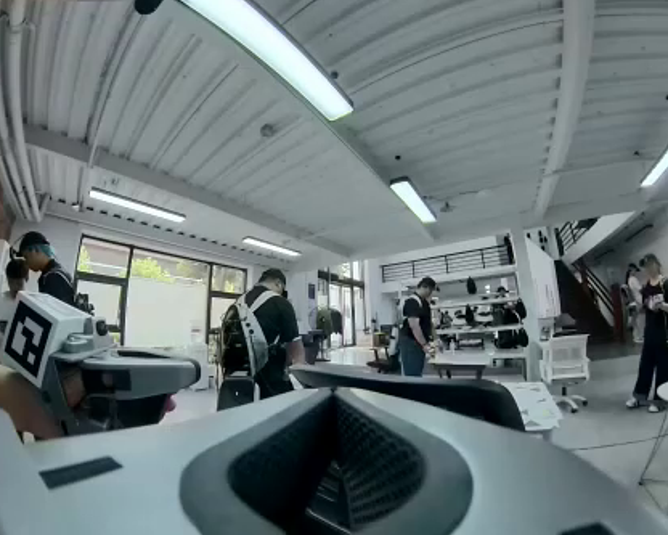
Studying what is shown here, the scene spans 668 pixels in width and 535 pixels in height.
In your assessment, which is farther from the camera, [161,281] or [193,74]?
[161,281]

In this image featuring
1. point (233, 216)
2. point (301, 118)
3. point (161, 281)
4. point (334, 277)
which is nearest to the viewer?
point (301, 118)

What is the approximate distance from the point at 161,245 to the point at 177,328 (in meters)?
1.68

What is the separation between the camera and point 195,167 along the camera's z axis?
8.072 ft

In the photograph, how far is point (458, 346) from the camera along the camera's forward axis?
159.59 inches

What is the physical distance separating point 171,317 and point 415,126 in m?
5.03

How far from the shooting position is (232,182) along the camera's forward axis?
9.220ft

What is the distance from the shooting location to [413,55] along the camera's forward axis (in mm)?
1300

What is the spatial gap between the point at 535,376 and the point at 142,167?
19.847 ft

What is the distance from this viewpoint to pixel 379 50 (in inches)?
50.66

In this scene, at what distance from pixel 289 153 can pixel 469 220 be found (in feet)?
11.15

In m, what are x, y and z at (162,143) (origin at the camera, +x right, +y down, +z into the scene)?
(-1.715, -1.248, 1.997)

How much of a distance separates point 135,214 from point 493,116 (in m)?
5.08

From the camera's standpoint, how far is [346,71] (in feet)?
4.79

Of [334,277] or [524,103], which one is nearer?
[524,103]

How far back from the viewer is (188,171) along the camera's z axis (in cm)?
250.2

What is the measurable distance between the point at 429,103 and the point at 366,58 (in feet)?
2.20

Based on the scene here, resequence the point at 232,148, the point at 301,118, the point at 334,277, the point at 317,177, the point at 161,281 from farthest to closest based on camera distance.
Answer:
the point at 334,277
the point at 161,281
the point at 317,177
the point at 232,148
the point at 301,118

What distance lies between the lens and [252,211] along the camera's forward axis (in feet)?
11.67

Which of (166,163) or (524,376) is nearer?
(166,163)

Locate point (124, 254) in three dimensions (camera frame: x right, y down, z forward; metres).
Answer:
(-3.890, -0.258, 3.690)

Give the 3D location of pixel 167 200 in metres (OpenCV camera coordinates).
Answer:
(-2.308, -0.946, 2.937)

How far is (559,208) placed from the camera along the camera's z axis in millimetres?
3123
